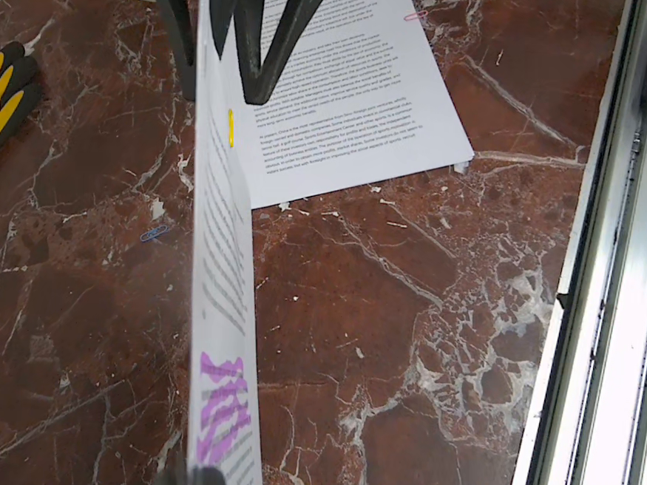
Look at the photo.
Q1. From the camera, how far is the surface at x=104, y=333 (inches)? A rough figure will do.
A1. about 17 inches

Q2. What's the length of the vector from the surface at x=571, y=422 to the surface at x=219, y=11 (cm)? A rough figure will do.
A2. about 36 centimetres

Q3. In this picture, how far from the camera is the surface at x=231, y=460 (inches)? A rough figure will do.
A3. about 4 inches

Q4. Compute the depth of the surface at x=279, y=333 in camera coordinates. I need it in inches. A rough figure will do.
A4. about 17 inches

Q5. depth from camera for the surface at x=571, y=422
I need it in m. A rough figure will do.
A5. about 0.41 metres

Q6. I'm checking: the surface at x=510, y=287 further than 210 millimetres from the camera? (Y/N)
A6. Y

